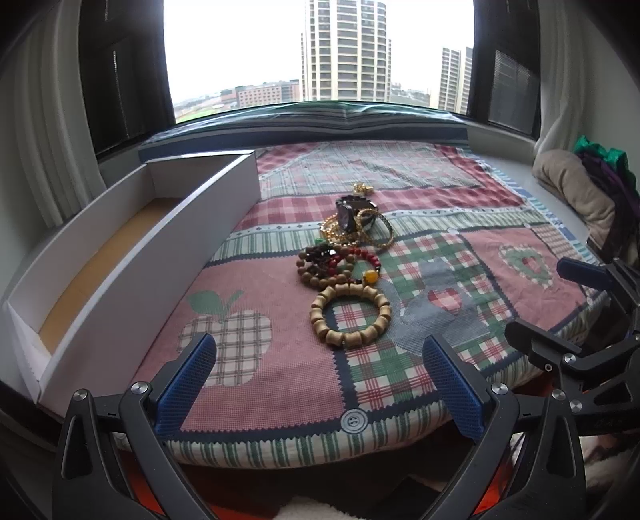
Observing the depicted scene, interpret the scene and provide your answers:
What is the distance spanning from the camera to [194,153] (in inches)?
26.07

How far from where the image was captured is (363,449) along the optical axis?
0.559 ft

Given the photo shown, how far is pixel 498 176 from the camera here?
1.989 feet

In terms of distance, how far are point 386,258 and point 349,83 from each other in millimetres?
792

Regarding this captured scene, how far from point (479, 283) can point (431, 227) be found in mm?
132

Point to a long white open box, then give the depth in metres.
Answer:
(132, 256), 0.203 metres

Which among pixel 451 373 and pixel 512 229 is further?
pixel 512 229

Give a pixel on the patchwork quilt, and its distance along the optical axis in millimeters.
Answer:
(459, 248), 342 millimeters

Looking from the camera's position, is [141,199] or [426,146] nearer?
[141,199]

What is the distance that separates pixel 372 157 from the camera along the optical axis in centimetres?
63.9

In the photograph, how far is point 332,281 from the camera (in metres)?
0.298

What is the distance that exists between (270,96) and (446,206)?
725mm

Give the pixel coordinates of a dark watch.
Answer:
[349,211]

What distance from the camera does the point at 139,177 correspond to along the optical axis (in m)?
0.437

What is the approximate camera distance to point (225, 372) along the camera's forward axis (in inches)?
8.57

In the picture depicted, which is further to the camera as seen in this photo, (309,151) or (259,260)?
(309,151)

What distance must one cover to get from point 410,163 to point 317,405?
0.640 m

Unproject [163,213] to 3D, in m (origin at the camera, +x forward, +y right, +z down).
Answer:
(0.450, -0.332, -0.110)

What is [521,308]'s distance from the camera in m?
0.255

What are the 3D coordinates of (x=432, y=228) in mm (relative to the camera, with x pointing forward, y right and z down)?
(383, 193, -62)

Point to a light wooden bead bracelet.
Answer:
(350, 314)

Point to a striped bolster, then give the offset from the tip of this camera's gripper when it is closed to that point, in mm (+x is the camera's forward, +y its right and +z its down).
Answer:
[320, 119], offset (551, 7, -491)
